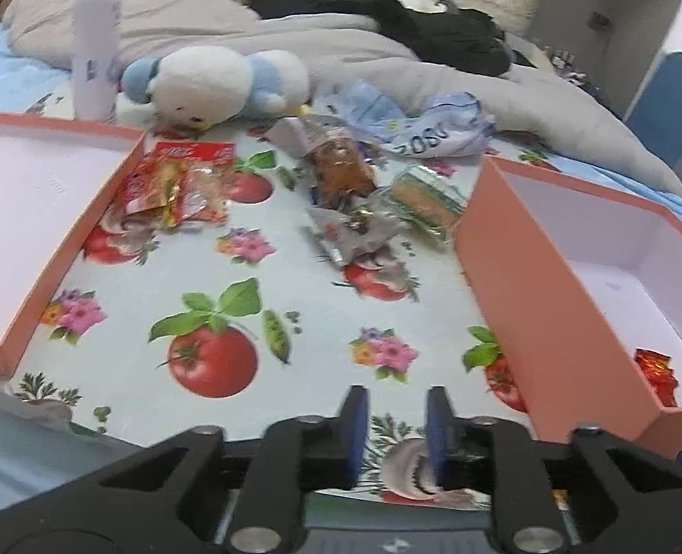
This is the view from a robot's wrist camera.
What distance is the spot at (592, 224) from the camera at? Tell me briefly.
21.8 inches, roughly.
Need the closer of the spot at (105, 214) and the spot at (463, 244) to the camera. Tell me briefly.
Looks like the spot at (105, 214).
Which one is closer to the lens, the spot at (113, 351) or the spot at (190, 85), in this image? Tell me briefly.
The spot at (113, 351) sits closer.
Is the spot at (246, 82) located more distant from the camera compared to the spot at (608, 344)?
yes
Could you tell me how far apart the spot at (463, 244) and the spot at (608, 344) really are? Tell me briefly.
9.9 inches or so.
